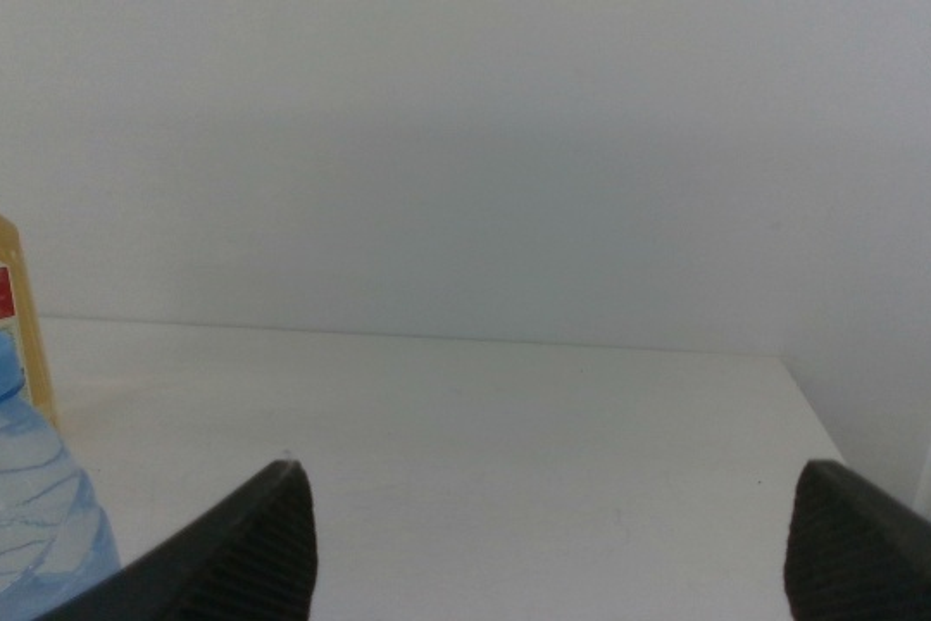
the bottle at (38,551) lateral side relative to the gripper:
Left.
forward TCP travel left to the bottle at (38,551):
4 inches.
